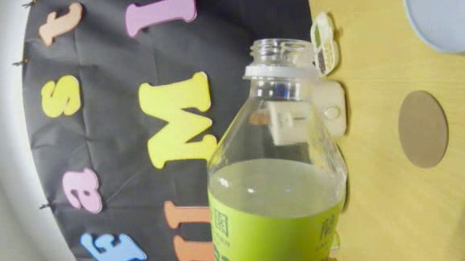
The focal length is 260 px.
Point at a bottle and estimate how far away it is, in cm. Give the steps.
Location: (276, 166)
Edge pixels: (208, 193), (345, 193)
Apparent span = 345 − 208 = 137 px
Physical span ≈ 5.2 cm
Depth = focal length × physical span ÷ apparent span = 260 × 5.2 ÷ 137 = 9.9 cm
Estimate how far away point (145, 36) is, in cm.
74.8
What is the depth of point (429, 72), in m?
0.25
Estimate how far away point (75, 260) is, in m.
1.04
